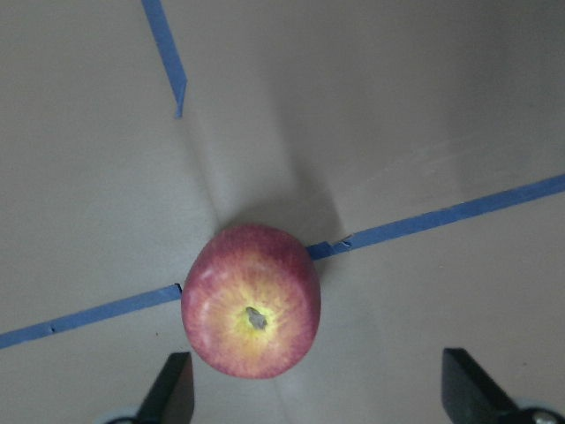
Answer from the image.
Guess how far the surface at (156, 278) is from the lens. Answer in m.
approx. 0.253 meters

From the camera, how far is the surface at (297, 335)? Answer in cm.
approx. 19.0 centimeters

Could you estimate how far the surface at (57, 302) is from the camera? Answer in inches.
approx. 10.3 inches

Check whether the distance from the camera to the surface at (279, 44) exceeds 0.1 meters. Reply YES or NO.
YES

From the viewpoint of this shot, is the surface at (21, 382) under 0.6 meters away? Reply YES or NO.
YES

